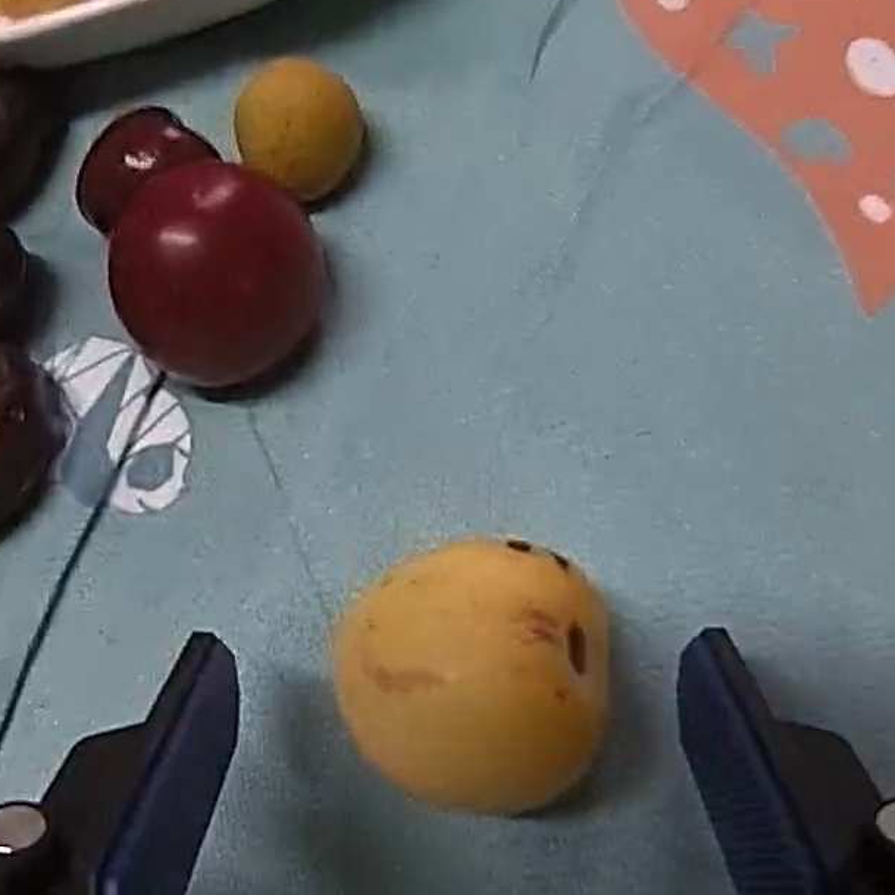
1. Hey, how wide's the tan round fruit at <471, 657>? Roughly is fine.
That'd be about 3 cm.
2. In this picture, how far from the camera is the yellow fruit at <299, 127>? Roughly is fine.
Roughly 17 cm from the viewpoint.
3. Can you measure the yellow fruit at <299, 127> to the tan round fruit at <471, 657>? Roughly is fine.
The distance is about 11 cm.
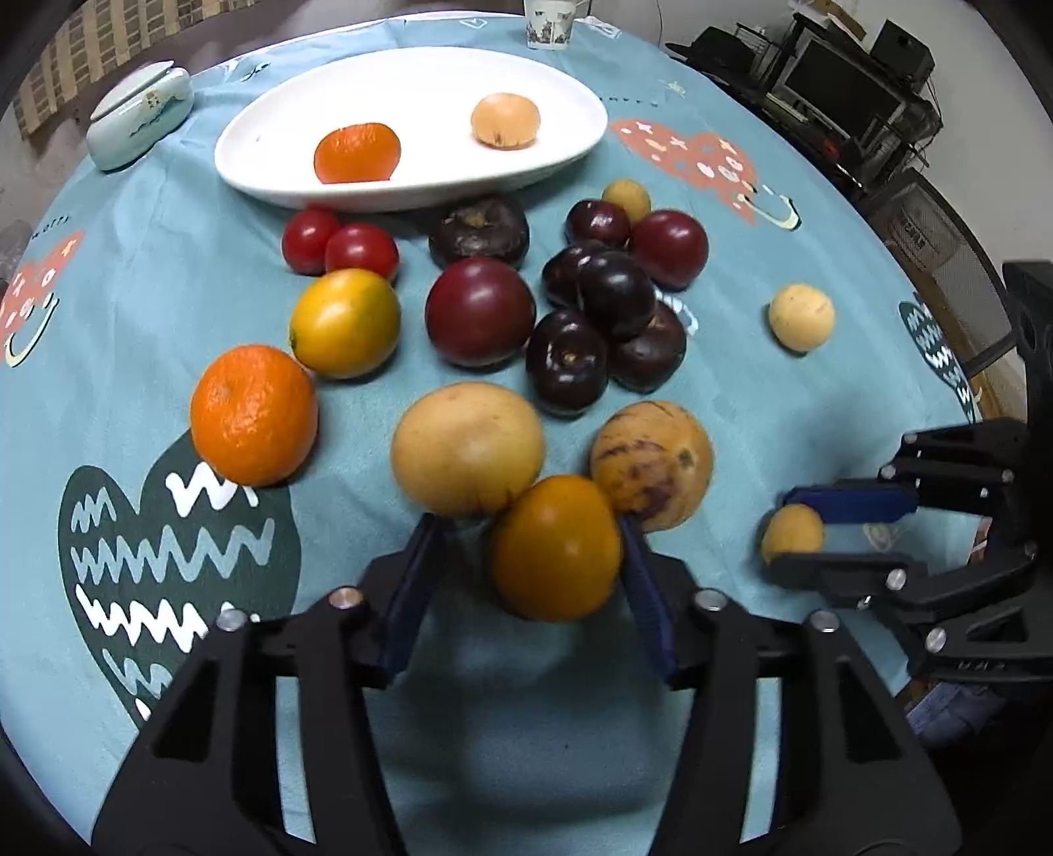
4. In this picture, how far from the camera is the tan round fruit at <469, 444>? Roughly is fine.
Roughly 10 cm from the viewpoint.
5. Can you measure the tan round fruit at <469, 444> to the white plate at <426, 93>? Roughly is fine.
The distance is about 30 cm.
